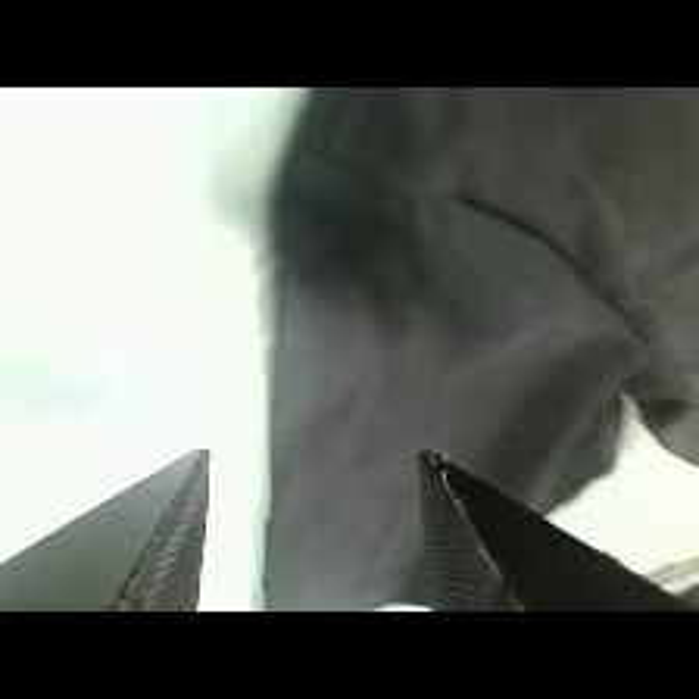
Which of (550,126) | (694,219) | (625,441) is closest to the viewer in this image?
(550,126)

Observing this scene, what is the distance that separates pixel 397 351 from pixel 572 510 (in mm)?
247

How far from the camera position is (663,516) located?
56.8 centimetres

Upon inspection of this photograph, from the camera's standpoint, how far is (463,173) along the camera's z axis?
7.83 inches

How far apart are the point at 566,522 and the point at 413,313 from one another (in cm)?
26.6

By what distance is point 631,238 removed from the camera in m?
0.271

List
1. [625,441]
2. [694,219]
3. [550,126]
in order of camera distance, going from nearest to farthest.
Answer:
1. [550,126]
2. [694,219]
3. [625,441]

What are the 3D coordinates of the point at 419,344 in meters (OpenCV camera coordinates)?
(0.030, -0.005, 0.240)

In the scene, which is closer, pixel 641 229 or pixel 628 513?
pixel 641 229

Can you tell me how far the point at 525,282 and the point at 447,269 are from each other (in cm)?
4.2

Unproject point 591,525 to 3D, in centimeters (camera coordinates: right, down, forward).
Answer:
(16.8, 10.4, 47.5)

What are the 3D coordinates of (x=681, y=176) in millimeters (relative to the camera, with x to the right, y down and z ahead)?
(124, -65, 262)

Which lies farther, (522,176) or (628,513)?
(628,513)

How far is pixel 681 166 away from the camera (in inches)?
10.14

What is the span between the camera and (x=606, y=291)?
0.287 meters

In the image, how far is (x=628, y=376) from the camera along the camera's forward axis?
35.2 centimetres

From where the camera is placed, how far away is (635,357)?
1.121ft

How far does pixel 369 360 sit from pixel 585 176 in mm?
87

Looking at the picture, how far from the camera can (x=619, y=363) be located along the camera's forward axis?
0.337 m

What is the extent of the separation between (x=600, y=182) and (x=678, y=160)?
0.125 feet

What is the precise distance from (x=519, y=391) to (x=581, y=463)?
0.377 ft

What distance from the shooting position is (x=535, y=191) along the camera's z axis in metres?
0.221
